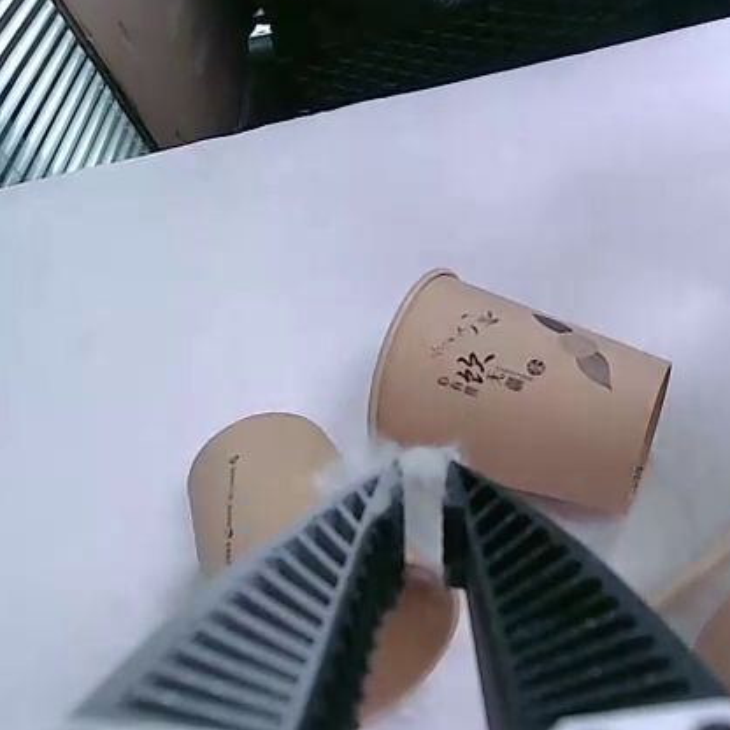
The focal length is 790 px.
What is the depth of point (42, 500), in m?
0.336
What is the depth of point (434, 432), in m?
0.254
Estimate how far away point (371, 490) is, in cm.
12.7
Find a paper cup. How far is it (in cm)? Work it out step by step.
Position in the image: (550, 406)
Edge pixels: (385, 342), (648, 445)
Size in pixels = √((648 - 385)² + (445 - 342)²) = 282 px
Physical size ≈ 8.7 cm
Depth = focal length × physical size / size in pixels = 790 × 8.7 / 282 = 24.4 cm
